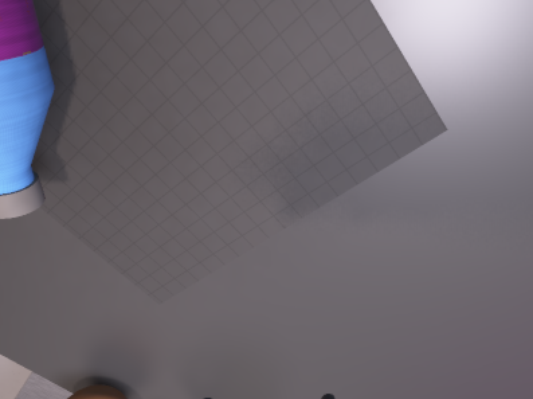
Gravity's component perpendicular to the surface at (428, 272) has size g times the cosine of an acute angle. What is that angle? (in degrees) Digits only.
0
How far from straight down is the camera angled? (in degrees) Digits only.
31
